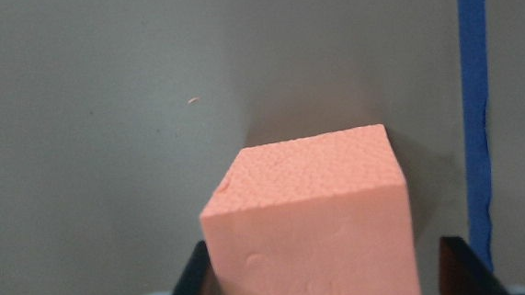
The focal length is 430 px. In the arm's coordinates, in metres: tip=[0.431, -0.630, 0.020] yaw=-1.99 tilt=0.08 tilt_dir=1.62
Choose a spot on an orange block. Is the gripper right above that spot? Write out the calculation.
Orange block: pixel (317, 238)
Where the gripper would land: (327, 254)
Offset right in the picture ≈ -0.002 m
Offset up in the picture ≈ 0.025 m
Picture right, in the arm's axes = (cos(yaw), sin(yaw)) = (cos(-1.99), sin(-1.99)) = (-0.407, -0.913)
Picture up, in the arm's axes = (-sin(yaw), cos(yaw)) = (0.913, -0.407)
Move = offset right · picture right + offset up · picture up = -0.002 · (-0.407, -0.913) + 0.025 · (0.913, -0.407) = (0.024, -0.008) m
Goal = tip + move = (0.431, -0.630) + (0.024, -0.008) = (0.455, -0.638) m
Length of the move = √(0.024² + (-0.008)²) = 0.025 m
Lined up (within 0.02 m)? 0.025 ≥ 0.02, so no
